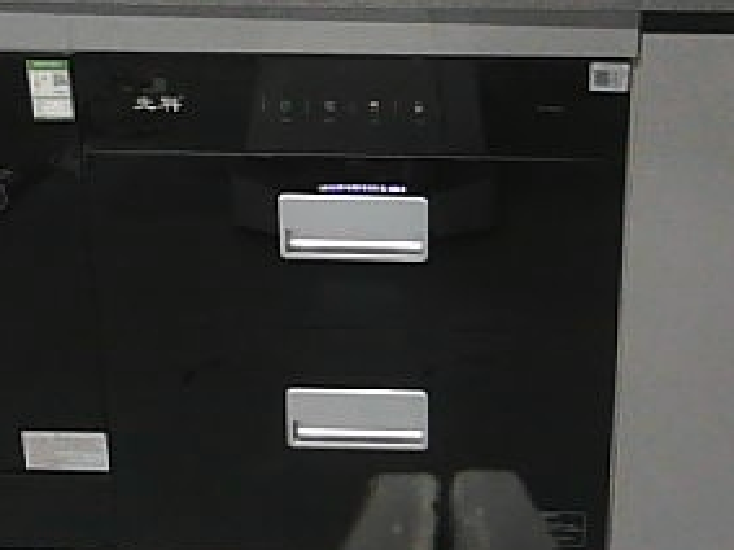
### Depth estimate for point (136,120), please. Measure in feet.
4.6

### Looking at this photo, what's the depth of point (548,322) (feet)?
4.5

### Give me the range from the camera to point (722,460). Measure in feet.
4.7

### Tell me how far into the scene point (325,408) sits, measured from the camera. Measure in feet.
4.9

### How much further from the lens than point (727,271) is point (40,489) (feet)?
0.8

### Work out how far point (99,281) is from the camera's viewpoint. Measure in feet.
4.8

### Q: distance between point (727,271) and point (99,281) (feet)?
2.3

